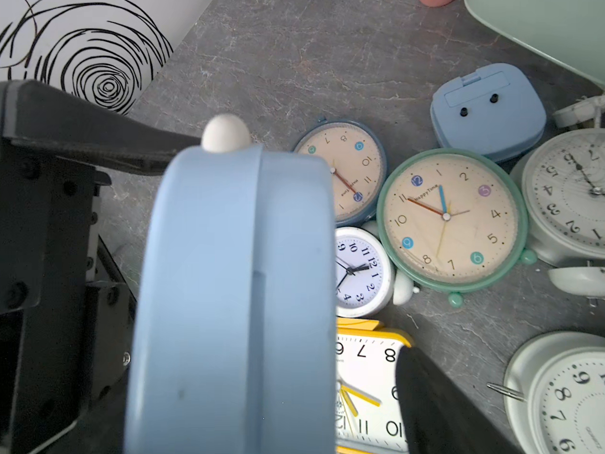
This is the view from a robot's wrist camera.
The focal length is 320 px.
Input: Camera view: the blue clock at (344, 142) left or right of the gripper?
Output: The blue clock at (344, 142) is positioned to the gripper's right.
Input: What's the approach-axis offset to the blue clock at (344, 142) from the fingertips?
Output: The along-axis distance from the fingertips to the blue clock at (344, 142) works out to 304 millimeters.
